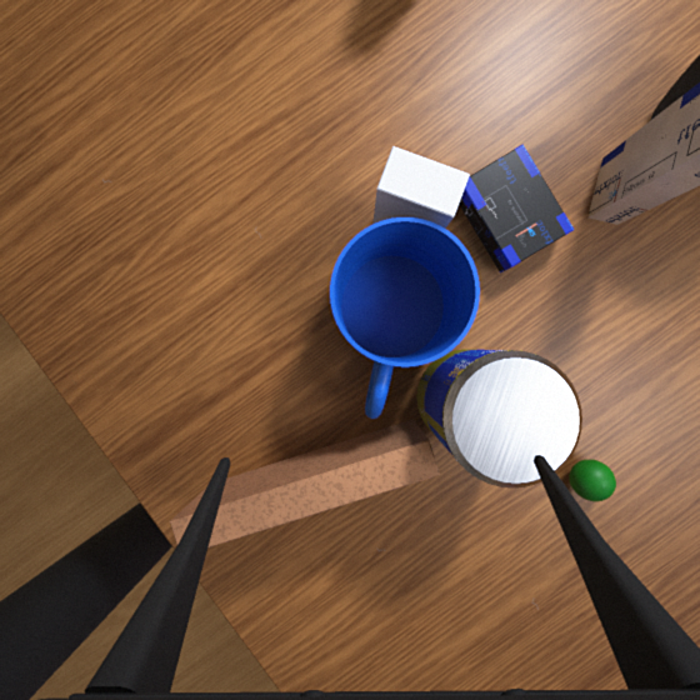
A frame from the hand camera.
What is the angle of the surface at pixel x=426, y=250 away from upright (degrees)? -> 0°
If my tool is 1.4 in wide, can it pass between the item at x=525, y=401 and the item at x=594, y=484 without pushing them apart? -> yes
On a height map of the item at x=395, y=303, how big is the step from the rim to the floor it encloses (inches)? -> 3.4 in
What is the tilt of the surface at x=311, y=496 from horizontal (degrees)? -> 0°
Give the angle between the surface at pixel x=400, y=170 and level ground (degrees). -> 0°
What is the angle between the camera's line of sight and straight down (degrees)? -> 1°
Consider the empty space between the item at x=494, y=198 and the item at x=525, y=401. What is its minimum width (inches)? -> 2.5 in
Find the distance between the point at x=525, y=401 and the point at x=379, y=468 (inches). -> 3.7 in
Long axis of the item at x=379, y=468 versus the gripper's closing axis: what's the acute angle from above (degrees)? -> 17°
